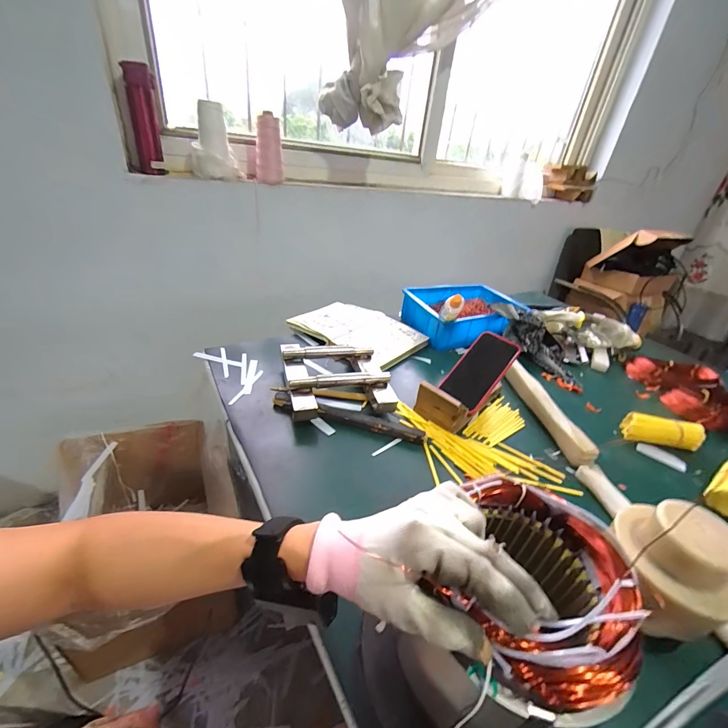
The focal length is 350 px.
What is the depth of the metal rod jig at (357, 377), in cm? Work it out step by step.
Endpoints: (284, 379), (389, 379)
Actual span ≈ 19.5 cm
Span in the image = 389 - 284 = 105 px
Depth = focal length * actual span / span in the image = 350 * 19.5 / 105 = 65.0 cm
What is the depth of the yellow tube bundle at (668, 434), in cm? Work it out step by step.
Endpoints: (620, 424), (705, 440)
Actual span ≈ 15.5 cm
Span in the image = sqrt((705 - 620)^2 + (440 - 424)^2) = 86 px
Depth = focal length * actual span / span in the image = 350 * 15.5 / 86 = 63.1 cm
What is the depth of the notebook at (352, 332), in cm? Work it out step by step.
Endpoints: (287, 320), (427, 341)
Actual span ≈ 34.5 cm
Span in the image = sqrt((427 - 287)^2 + (341 - 320)^2) = 142 px
Depth = focal length * actual span / span in the image = 350 * 34.5 / 142 = 85.0 cm
